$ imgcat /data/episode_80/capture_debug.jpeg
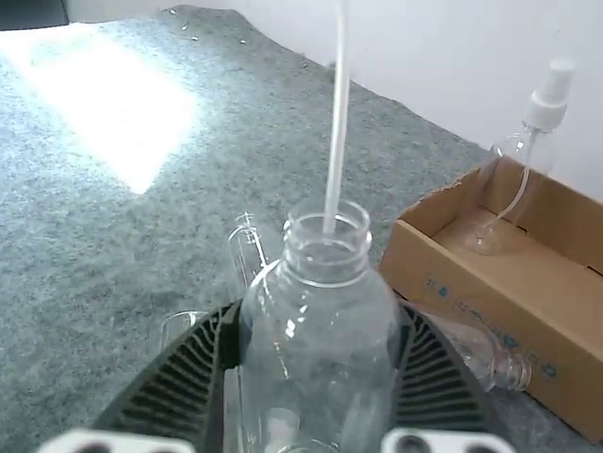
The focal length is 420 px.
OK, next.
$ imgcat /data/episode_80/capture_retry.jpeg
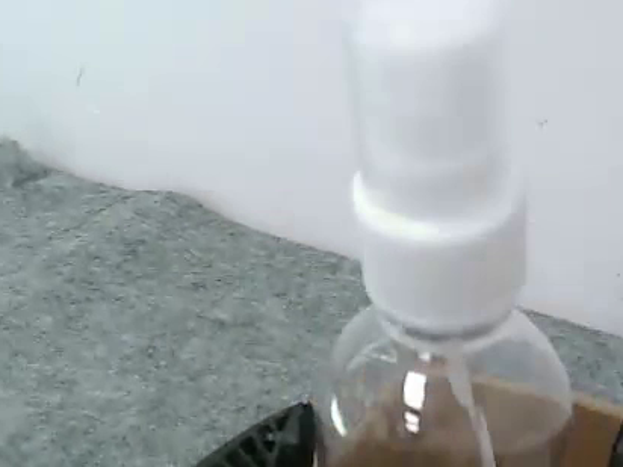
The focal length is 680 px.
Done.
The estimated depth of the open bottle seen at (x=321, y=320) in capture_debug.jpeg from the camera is 108 mm.
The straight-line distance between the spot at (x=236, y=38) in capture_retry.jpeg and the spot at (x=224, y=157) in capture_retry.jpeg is 58 mm.
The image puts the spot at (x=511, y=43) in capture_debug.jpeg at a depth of 428 mm.
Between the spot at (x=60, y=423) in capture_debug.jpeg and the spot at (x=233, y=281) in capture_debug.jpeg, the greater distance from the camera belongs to the spot at (x=233, y=281) in capture_debug.jpeg.
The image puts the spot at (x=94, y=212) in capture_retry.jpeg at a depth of 353 mm.
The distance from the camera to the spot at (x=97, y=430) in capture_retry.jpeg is 229 mm.
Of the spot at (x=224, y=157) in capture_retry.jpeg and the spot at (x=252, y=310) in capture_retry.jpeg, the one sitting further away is the spot at (x=224, y=157) in capture_retry.jpeg.
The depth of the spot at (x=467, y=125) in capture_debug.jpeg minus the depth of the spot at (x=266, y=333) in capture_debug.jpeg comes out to 380 mm.
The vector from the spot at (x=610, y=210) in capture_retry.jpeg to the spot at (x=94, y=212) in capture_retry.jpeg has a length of 242 mm.
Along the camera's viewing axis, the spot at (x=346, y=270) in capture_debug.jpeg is 105 mm out.
